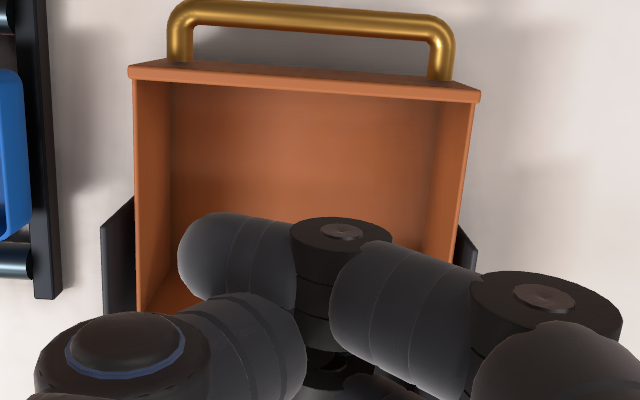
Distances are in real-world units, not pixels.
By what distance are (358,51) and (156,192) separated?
172 mm

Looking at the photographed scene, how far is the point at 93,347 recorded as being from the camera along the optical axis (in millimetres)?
87

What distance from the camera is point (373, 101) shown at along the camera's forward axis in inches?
16.20

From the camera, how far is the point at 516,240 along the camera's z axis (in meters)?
0.455

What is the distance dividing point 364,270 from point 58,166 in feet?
1.275

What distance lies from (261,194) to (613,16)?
0.922ft

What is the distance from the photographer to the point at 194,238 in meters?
0.121

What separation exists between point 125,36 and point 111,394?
372 mm

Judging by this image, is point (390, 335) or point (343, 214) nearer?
point (390, 335)

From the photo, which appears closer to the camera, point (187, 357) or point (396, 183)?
point (187, 357)

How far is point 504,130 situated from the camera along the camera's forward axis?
1.410 feet

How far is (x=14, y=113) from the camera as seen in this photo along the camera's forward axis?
1.232ft

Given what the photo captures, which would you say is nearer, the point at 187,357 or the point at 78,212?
the point at 187,357

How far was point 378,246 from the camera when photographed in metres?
0.109

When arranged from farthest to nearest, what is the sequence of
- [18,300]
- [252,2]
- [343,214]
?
[18,300] → [343,214] → [252,2]

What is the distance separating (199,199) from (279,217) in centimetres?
6.1

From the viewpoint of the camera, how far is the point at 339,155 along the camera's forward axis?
42.2 cm

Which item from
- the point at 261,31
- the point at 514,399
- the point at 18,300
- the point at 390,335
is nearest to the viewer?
the point at 514,399

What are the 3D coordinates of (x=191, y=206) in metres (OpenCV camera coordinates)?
(-0.096, 0.005, 0.432)

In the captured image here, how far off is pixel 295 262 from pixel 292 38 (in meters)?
0.322

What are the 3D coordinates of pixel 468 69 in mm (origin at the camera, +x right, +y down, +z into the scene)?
(107, -94, 417)

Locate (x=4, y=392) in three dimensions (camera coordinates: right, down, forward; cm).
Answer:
(-26.6, 16.3, 48.8)

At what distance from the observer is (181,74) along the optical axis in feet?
1.068
